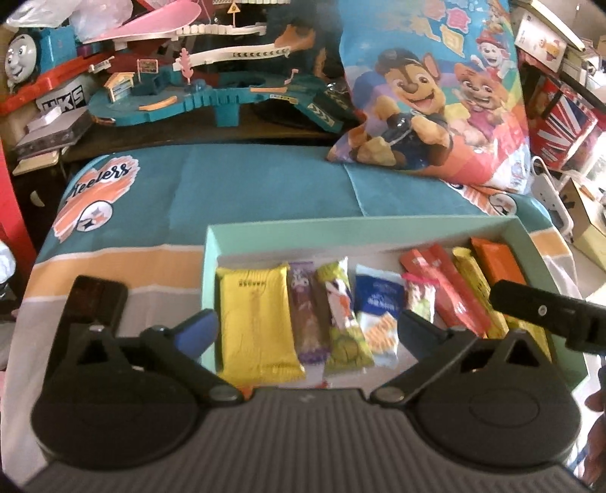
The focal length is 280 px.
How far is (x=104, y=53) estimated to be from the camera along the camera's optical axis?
0.36 metres

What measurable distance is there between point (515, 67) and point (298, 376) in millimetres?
675

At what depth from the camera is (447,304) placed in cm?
25.7

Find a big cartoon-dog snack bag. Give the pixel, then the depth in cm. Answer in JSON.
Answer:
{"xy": [428, 94], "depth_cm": 36.1}

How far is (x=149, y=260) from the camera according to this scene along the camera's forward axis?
268 millimetres

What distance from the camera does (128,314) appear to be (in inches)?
9.02

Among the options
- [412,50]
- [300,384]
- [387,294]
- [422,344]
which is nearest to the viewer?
[422,344]

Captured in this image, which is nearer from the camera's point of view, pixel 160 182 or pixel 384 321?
pixel 384 321

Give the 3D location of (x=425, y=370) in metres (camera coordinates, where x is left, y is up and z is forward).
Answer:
(-0.034, -0.036, 0.069)

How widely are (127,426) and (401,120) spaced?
0.41 m

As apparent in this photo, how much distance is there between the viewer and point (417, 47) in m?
0.38

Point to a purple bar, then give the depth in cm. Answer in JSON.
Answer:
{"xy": [303, 315], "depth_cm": 23.6}

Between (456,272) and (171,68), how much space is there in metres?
0.54

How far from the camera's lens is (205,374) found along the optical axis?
0.222 ft

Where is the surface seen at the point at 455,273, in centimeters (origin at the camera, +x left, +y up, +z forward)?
(-16.7, -3.3, 28.1)

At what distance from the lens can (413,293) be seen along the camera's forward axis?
0.26 metres

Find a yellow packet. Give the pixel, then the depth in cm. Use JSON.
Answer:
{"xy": [254, 322], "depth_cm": 22.3}

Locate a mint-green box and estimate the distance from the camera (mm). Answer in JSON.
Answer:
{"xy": [341, 231], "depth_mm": 268}

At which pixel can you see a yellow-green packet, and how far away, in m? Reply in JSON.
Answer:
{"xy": [341, 315], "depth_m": 0.221}

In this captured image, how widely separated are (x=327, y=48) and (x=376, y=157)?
0.28 meters

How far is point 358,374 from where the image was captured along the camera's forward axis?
0.22m

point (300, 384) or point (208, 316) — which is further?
point (300, 384)
